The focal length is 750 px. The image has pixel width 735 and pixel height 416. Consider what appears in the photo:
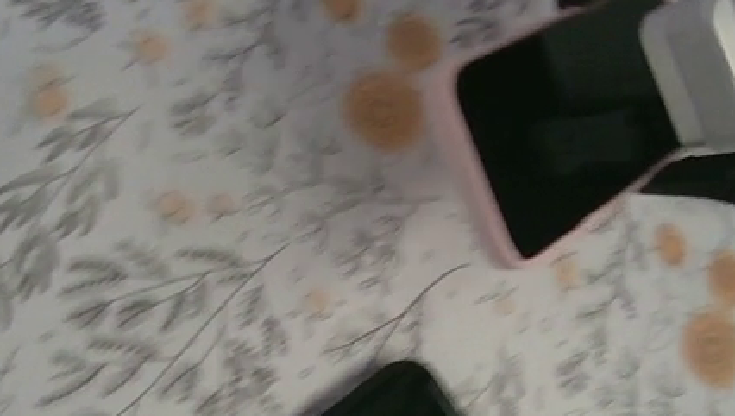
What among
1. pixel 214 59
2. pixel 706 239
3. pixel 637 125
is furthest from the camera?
pixel 706 239

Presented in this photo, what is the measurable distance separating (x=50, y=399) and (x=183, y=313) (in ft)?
0.186

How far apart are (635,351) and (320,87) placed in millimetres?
193

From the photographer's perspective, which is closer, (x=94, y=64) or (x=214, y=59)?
(x=94, y=64)

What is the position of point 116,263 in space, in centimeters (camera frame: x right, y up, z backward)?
(-9.5, -2.1, -27.9)

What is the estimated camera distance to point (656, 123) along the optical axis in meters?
0.304

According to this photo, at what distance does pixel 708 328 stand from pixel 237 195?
0.245m

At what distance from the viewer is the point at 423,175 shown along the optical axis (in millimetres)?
341

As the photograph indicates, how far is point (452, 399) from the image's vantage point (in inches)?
12.35

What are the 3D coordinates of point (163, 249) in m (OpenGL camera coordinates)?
(-0.080, -0.016, -0.287)

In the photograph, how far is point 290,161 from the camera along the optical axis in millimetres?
318

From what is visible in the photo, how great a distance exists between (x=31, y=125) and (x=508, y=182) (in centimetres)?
17.8

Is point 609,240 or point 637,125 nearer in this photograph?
point 637,125

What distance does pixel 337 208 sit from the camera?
32.0cm

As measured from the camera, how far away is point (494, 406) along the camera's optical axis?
0.320m

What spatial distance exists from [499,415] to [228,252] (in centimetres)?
13.6

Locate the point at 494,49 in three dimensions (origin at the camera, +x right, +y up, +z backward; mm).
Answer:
(43, 54, -263)

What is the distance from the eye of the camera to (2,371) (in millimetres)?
253

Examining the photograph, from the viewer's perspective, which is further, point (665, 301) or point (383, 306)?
point (665, 301)

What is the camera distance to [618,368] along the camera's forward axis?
35.0 cm

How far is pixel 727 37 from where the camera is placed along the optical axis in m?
0.184

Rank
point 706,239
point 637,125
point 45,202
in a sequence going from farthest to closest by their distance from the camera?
point 706,239 → point 637,125 → point 45,202

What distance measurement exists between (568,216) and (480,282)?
0.078 meters
